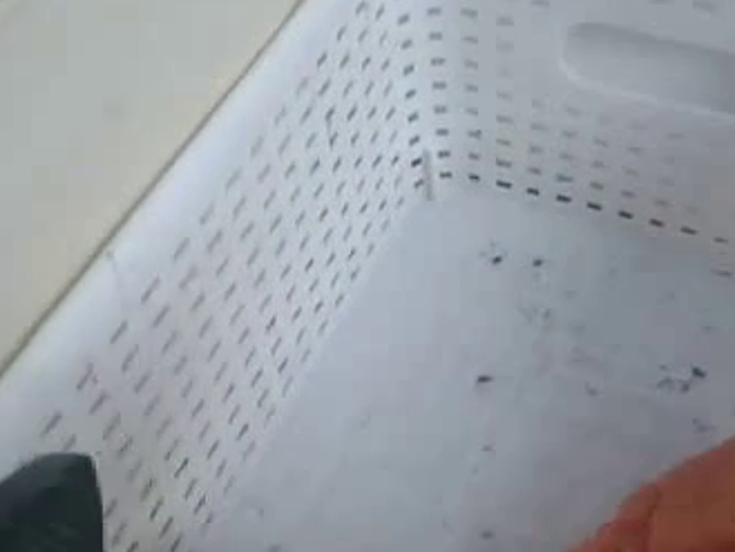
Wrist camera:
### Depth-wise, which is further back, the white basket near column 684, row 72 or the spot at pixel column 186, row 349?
white basket near column 684, row 72

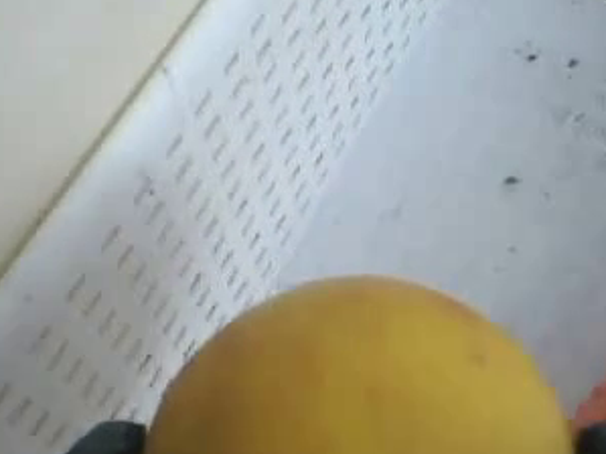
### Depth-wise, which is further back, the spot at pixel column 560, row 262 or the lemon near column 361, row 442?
spot at pixel column 560, row 262

